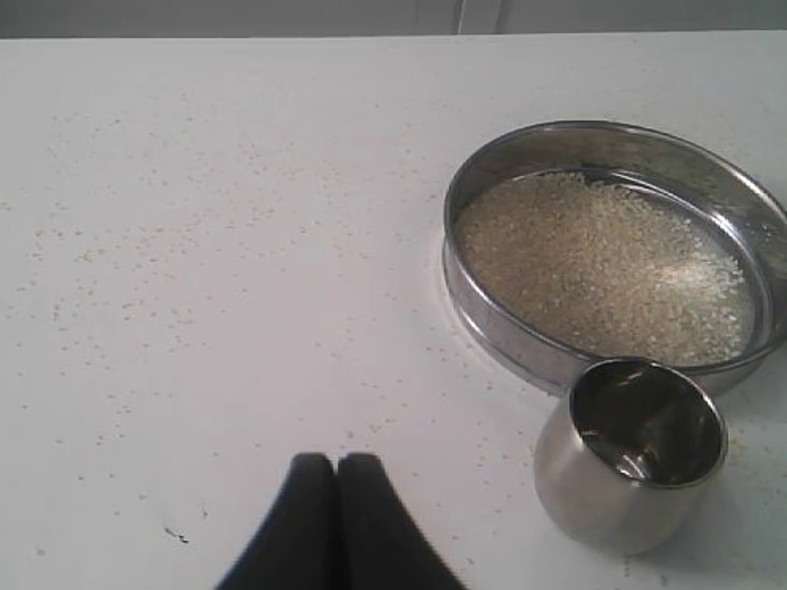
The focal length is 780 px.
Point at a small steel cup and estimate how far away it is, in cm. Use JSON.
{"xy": [633, 441], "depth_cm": 38.9}
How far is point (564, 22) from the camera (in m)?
1.093
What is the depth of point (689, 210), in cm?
53.5
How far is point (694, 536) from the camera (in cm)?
38.1
